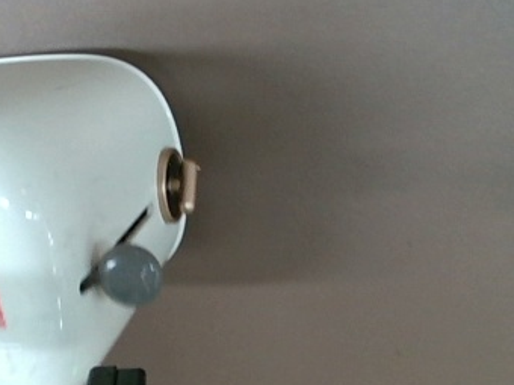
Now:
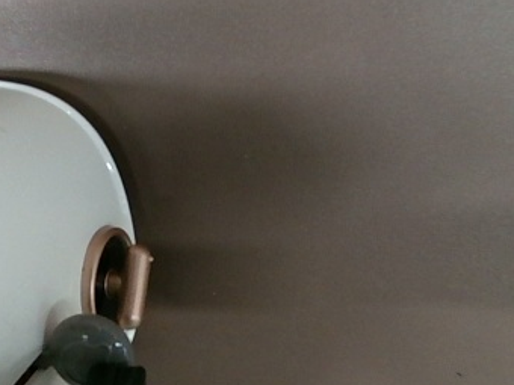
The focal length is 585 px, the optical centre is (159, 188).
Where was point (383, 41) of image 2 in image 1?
[344, 18]
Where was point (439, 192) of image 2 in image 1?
[386, 117]
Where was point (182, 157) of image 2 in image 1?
[212, 104]
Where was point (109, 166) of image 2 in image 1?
[164, 110]
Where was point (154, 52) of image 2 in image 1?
[192, 32]
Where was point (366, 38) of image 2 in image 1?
[333, 16]
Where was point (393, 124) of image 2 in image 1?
[353, 73]
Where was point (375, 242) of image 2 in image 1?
[346, 155]
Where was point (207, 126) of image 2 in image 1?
[229, 81]
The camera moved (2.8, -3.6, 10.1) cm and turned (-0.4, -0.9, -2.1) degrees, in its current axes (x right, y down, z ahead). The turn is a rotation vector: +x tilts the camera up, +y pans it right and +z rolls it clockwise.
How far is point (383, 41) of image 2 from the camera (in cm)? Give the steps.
In image 1: (344, 18)
Lens distortion: small
Without the rotation = (344, 18) rotated by (0.4, 0.9, 2.1) degrees = (361, 20)
Shift in x = 361 - 383 = -22 px
Pixels from centre = 361 - 159 = 202 px
Depth = (focal length * move right - pixels from centre * move ahead) / shift = (585 * 2.8 - 202 * 10.1) / (-22) = (1638 - 2040.2) / (-22) = -402.2 / (-22) = 18.3 cm
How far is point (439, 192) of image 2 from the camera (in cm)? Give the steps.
In image 1: (386, 117)
Lens distortion: small
Without the rotation = (386, 117) rotated by (0.4, 0.9, 2.1) degrees = (399, 121)
Shift in y = 121 - 192 = -71 px
Pixels from centre = 121 - 188 = -67 px
Depth = (focal length * move down - pixels from centre * move ahead) / shift = (585 * (-3.6) - (-67) * 10.1) / (-71) = (-2106 - (-676.7)) / (-71) = -1429.3 / (-71) = 20.1 cm
